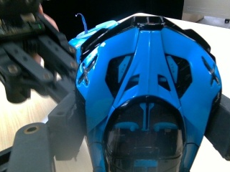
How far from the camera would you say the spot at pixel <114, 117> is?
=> 6.7 cm
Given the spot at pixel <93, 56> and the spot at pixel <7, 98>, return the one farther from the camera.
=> The spot at pixel <7, 98>
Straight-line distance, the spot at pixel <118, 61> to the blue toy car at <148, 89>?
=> 1.6 cm
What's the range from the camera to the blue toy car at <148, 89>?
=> 6.2 cm
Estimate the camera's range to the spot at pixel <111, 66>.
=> 6.3 cm
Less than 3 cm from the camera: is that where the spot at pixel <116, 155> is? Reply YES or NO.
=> NO
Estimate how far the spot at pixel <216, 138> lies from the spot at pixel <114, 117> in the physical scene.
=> 5.2 cm
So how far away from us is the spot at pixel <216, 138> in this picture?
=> 7.3 cm
